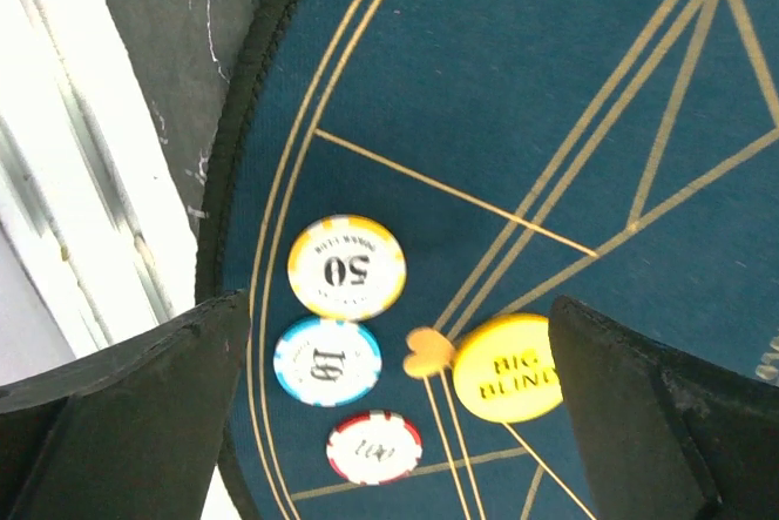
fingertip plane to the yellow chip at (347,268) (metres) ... 0.02
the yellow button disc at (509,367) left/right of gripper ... right
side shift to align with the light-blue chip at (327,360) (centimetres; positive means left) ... +3
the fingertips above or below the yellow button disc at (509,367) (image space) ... above
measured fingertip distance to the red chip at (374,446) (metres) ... 0.09
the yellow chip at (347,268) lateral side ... left
